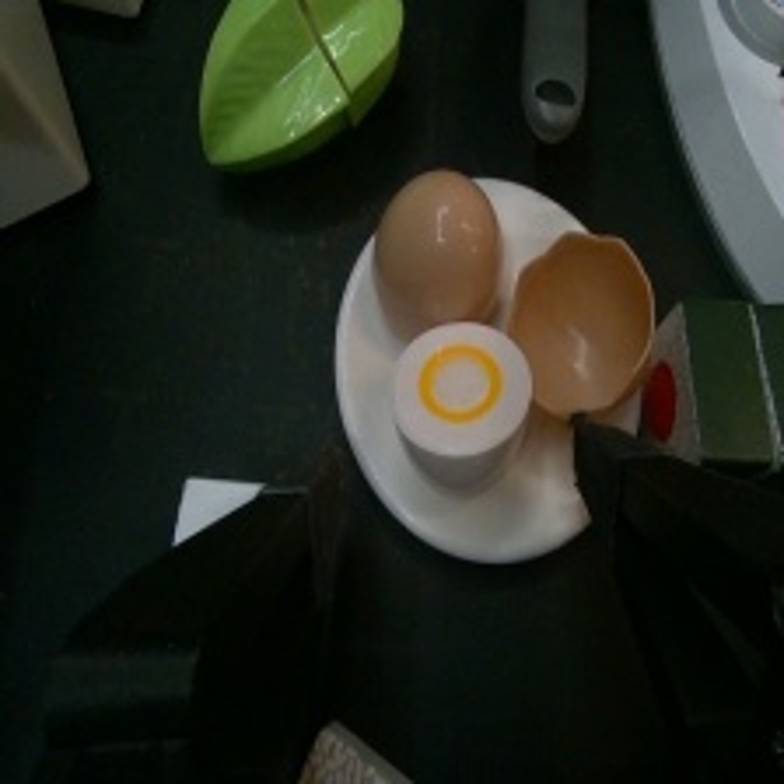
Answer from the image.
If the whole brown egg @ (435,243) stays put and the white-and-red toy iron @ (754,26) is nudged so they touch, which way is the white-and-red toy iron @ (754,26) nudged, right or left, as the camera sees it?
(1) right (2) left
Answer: 2
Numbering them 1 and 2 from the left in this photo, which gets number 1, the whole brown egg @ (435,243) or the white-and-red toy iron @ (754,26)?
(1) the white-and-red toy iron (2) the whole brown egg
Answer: 2
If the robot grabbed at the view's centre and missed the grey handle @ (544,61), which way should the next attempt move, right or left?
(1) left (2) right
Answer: 2
